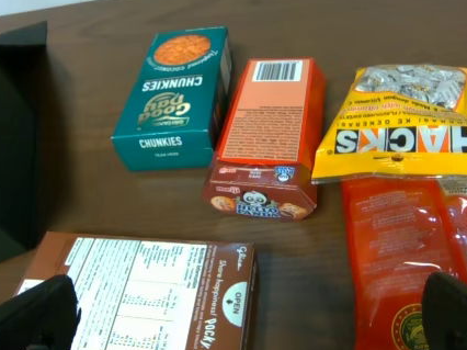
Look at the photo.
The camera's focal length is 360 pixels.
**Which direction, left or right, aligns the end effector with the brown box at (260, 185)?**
Right.

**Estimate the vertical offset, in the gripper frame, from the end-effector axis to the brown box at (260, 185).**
3.3 centimeters down.

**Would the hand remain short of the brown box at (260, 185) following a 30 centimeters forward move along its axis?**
No.

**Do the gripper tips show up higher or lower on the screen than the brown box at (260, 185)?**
Lower.

